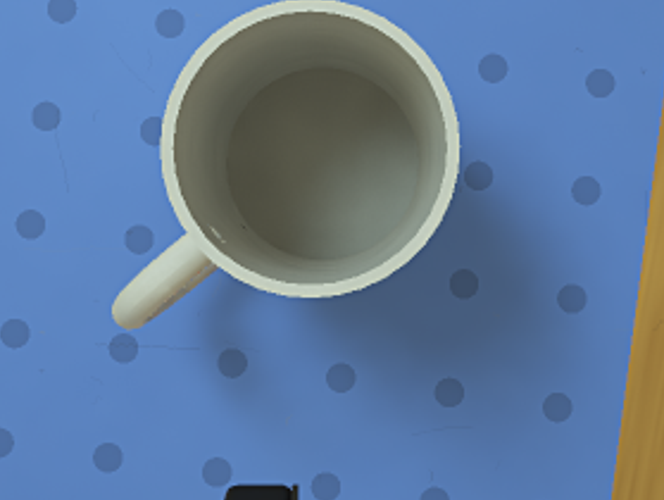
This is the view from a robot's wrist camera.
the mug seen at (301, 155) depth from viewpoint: 13.9 in
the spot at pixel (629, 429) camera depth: 14.1 in
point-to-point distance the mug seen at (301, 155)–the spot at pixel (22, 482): 5.7 in
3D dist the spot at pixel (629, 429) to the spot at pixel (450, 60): 5.5 in
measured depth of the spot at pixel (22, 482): 14.3 in
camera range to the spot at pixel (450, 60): 13.9 in
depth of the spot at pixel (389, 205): 13.9 in
